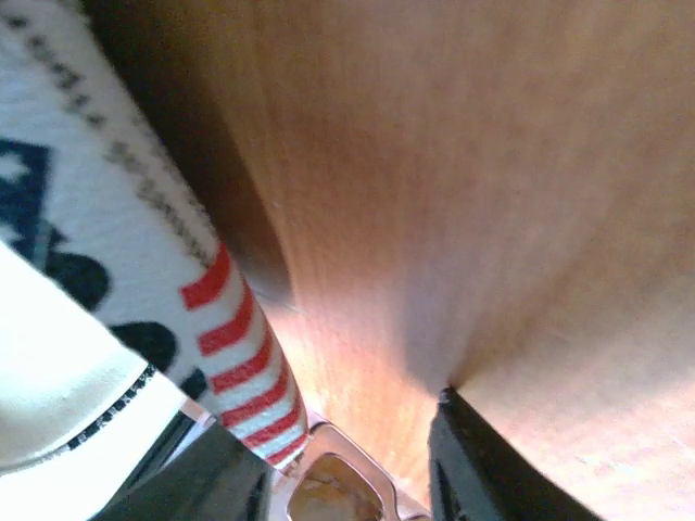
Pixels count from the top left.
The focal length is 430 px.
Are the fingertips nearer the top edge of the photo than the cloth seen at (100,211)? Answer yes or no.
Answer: No.
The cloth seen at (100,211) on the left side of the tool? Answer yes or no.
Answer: Yes.
